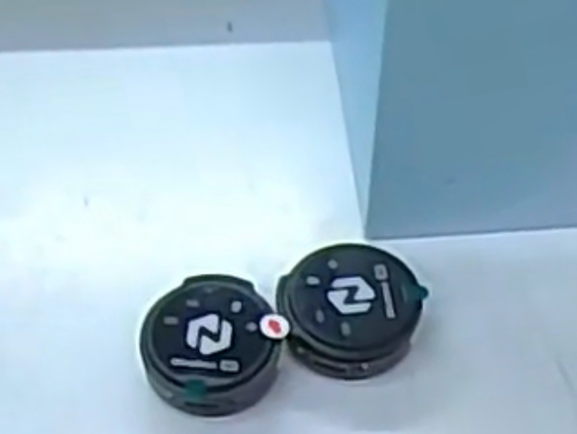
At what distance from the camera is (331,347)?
0.235 metres

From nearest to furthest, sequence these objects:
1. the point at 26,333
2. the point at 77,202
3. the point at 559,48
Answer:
the point at 559,48 < the point at 26,333 < the point at 77,202

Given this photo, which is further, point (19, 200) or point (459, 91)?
point (19, 200)

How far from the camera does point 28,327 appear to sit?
252 mm

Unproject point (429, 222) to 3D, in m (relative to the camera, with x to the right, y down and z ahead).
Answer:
(0.033, 0.001, 0.262)

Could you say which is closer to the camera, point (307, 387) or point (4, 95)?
point (307, 387)

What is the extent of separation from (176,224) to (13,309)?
1.77 inches

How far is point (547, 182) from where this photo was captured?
0.849 feet

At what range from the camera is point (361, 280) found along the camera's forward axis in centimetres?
24.4

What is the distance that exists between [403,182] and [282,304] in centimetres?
4.0

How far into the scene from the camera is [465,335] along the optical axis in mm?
249

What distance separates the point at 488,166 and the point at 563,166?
1.7 centimetres

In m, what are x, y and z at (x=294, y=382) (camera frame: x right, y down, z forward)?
(0.001, 0.037, 0.245)

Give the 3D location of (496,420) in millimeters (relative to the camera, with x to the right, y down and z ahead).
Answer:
(44, 43, 236)

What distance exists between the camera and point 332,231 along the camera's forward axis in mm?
272

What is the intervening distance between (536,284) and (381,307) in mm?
42

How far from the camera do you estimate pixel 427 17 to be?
0.218 metres

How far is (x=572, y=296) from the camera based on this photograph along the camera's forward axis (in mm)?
258

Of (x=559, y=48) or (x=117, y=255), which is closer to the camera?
(x=559, y=48)

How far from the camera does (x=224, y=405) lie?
0.757ft

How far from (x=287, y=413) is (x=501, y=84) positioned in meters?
0.083

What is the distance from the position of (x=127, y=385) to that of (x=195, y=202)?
0.054 meters

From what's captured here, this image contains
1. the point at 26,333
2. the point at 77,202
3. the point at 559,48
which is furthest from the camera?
the point at 77,202
